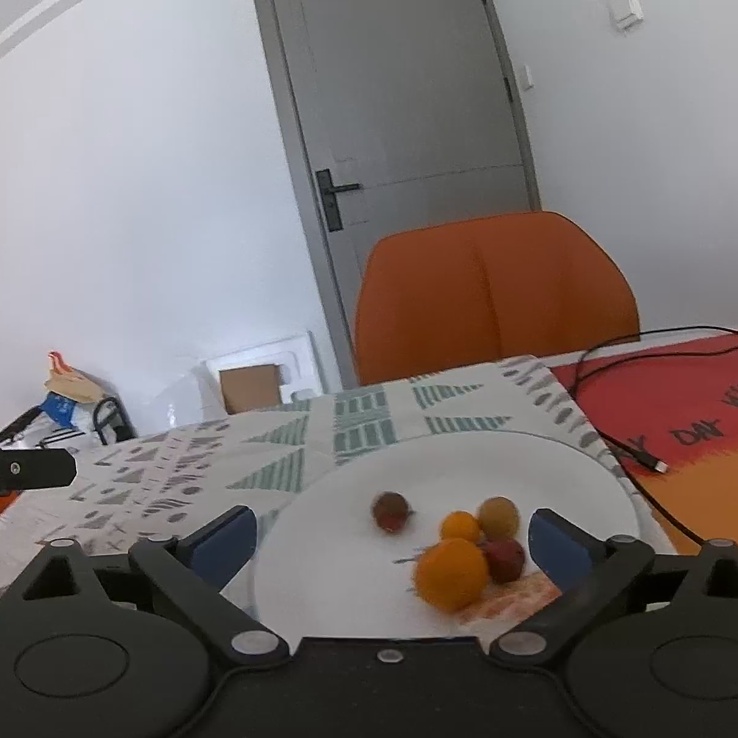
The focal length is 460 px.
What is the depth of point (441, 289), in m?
0.747
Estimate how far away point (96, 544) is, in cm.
33.0
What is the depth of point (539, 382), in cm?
43.2
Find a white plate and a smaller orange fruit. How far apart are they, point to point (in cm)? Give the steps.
White plate: at (331, 574), depth: about 25.3 cm
Smaller orange fruit: at (460, 524), depth: about 25.1 cm
Difference across the image: about 8.1 cm
Depth difference = 25.3 - 25.1 = 0.2 cm
Total distance = sqrt(difference across the image^2 + depth difference^2) = sqrt(8.1^2 + 0.2^2) = 8.1 cm
